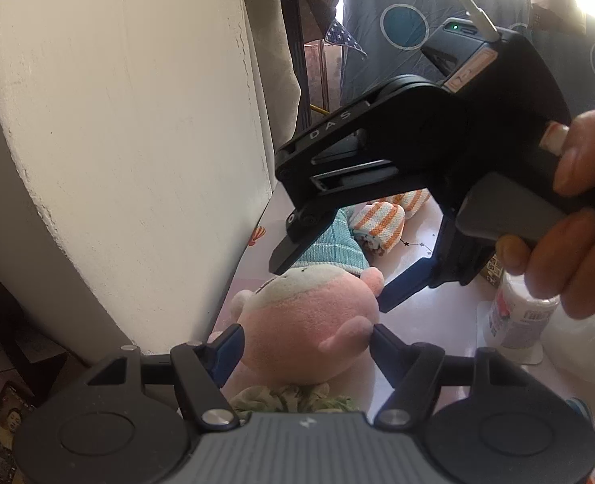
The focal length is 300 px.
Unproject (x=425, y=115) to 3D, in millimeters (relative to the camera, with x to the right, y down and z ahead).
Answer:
(48, -48, 99)

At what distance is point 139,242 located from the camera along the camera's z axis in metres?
0.168

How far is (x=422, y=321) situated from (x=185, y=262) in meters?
0.193

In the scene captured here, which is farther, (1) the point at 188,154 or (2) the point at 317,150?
(1) the point at 188,154

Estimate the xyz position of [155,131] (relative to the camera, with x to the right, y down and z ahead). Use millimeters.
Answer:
(-94, -74, 172)

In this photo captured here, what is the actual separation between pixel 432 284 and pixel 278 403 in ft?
0.391

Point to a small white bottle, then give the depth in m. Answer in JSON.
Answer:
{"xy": [520, 319], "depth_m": 0.151}

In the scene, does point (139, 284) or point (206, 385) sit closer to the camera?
point (206, 385)

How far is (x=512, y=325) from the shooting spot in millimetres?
158

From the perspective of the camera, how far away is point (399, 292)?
0.188 meters

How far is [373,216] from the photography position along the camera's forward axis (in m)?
0.272

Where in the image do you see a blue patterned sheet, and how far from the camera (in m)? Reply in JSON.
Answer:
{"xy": [404, 33], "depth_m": 0.989}

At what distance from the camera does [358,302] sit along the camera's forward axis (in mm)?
158

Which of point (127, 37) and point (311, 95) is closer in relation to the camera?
point (127, 37)

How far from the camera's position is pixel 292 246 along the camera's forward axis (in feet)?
0.507

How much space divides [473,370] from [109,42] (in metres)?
0.224

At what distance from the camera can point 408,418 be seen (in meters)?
0.055

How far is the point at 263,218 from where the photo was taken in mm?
363

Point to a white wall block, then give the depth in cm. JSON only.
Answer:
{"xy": [123, 146], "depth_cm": 14.7}

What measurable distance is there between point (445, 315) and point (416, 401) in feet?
0.611

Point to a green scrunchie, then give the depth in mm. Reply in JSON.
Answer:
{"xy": [292, 399], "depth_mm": 149}
